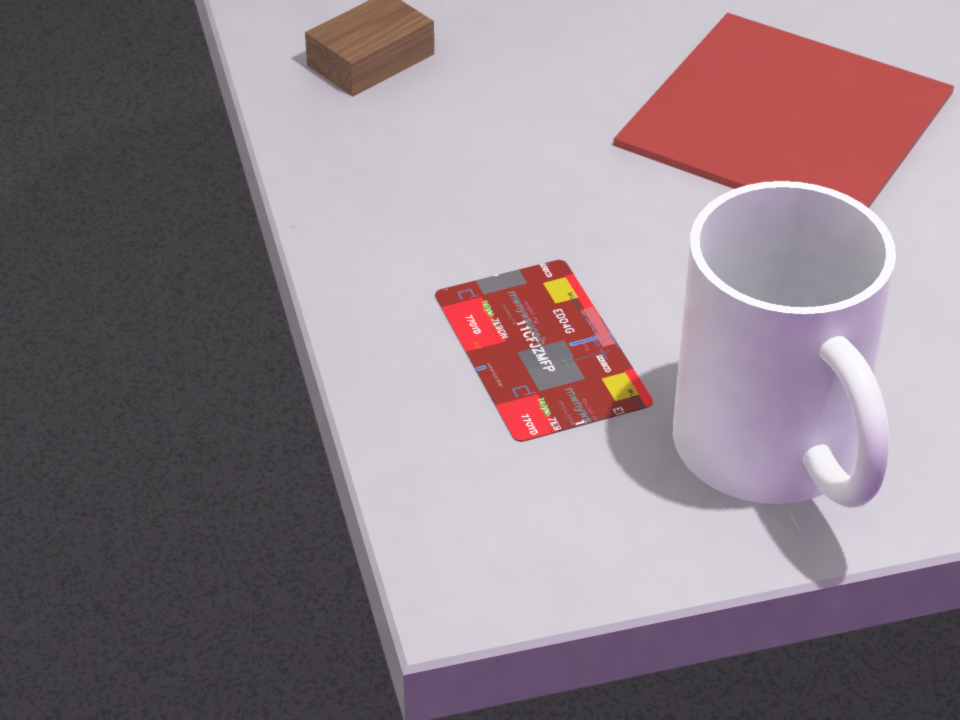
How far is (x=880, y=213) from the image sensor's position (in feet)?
2.737

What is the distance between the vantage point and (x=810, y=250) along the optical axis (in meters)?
0.722

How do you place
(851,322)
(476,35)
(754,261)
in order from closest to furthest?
(851,322), (754,261), (476,35)

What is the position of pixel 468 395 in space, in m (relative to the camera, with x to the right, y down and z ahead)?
(-0.004, 0.013, 0.759)

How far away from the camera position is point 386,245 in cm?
81.9

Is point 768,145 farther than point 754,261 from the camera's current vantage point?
Yes

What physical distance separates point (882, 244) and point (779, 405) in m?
0.063

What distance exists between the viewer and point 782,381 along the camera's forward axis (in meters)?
0.681

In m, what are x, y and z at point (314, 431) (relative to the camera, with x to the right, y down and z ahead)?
(-0.141, 0.061, 1.792)

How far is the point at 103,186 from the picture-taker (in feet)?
6.672

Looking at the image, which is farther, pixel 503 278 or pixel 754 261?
pixel 503 278

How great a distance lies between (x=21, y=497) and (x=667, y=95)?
3.256 ft

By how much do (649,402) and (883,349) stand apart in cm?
9.3

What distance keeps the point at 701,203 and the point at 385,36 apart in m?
0.158

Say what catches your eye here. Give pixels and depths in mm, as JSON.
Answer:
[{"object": "card", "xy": [542, 350], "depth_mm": 775}, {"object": "tile", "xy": [784, 113], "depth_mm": 876}]

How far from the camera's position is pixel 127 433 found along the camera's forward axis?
5.873 ft

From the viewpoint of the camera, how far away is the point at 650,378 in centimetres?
76.5

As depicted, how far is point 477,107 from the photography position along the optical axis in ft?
2.903
